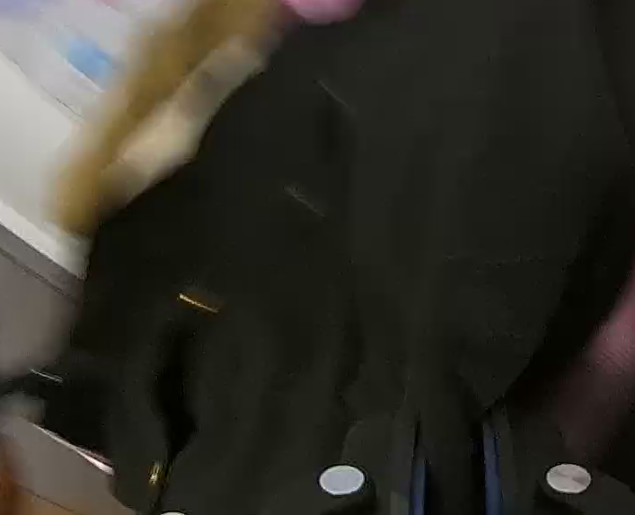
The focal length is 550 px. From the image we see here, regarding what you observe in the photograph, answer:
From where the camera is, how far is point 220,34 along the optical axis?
60.1 centimetres

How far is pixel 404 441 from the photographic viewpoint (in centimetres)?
9.1

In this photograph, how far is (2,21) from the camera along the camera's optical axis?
2.772ft

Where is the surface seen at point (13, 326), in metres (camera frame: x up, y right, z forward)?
(-0.218, -0.979, 1.561)

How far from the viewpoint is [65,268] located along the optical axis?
1.725m

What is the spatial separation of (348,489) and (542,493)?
0.095 feet

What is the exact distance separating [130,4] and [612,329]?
0.811m

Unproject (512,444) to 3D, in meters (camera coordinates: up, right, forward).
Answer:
(-0.033, 0.032, 0.087)

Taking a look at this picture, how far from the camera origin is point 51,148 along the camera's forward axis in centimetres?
118.8

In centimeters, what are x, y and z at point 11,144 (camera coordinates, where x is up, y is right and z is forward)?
(26.6, -79.4, 123.6)

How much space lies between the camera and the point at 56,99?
1.009m

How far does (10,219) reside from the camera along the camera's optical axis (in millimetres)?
1585

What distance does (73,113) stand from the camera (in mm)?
1033

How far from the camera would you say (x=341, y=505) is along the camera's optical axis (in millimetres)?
77

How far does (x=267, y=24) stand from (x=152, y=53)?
0.145m
